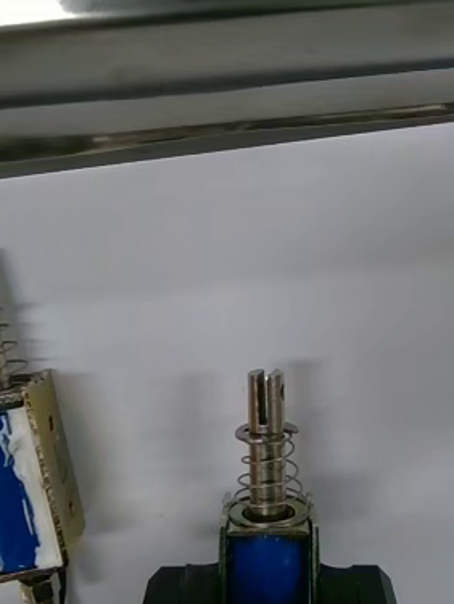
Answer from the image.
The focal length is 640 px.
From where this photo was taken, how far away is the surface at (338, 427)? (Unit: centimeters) The depth is 11.7 cm.
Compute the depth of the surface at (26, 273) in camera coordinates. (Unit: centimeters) Somewhere near 10.9 cm.
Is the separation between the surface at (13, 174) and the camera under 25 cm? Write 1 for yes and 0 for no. 1
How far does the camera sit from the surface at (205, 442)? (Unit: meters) I'd estimate 0.116 m.
